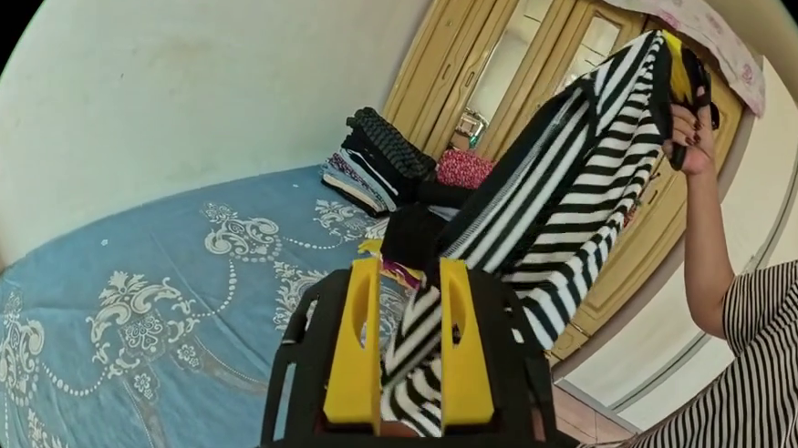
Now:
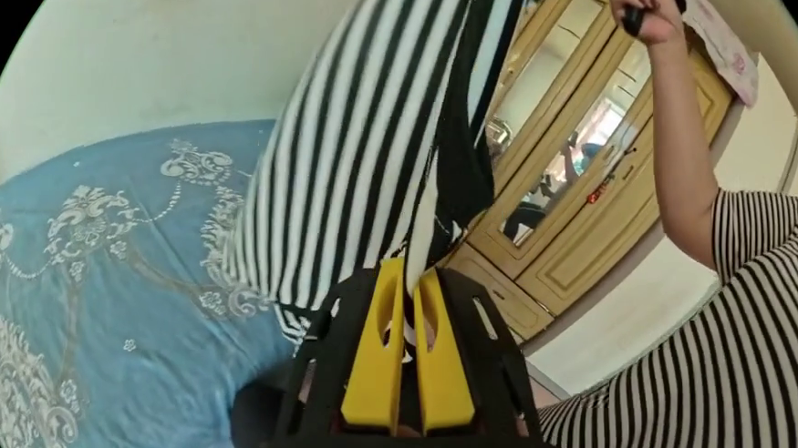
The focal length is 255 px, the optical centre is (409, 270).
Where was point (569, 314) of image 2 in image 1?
[602, 333]
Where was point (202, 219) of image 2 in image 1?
[270, 307]
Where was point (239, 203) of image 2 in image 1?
[302, 281]
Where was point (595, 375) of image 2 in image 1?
[625, 388]
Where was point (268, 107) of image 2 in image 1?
[295, 156]
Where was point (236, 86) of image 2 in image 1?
[263, 138]
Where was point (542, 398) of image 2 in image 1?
[579, 413]
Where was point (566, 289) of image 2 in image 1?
[599, 310]
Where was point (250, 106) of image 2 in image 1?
[279, 158]
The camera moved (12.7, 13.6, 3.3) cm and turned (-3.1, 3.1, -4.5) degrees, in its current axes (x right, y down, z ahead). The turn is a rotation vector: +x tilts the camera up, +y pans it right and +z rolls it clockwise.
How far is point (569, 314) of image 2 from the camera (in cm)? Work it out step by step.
Same point in image 1: (602, 333)
Lens distortion: too large to triangulate
Depth ≈ 120.9 cm
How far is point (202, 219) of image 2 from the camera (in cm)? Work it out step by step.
Same point in image 1: (270, 307)
Lens distortion: too large to triangulate
Depth ≈ 43.4 cm
